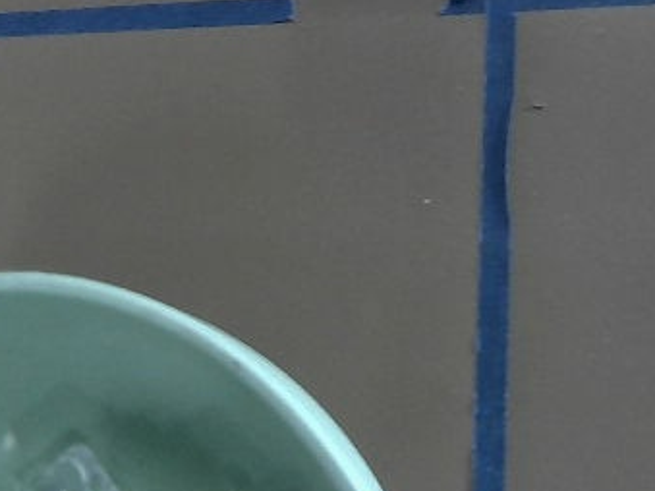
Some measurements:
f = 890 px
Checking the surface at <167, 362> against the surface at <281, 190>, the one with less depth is the surface at <167, 362>.
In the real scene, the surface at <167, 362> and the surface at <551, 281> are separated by 127 mm, point to point.
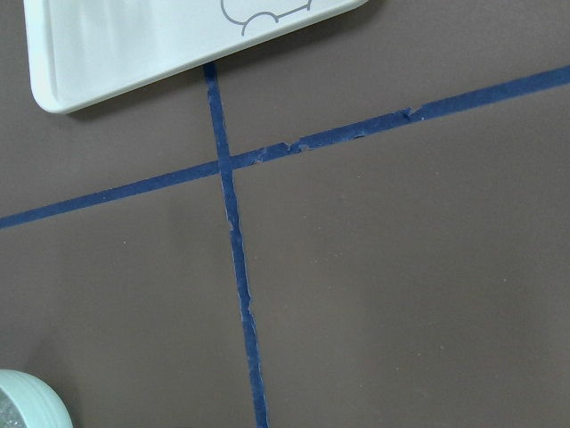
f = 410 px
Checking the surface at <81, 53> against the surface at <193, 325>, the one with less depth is the surface at <193, 325>.
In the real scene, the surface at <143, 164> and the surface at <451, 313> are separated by 247 mm, point to point.
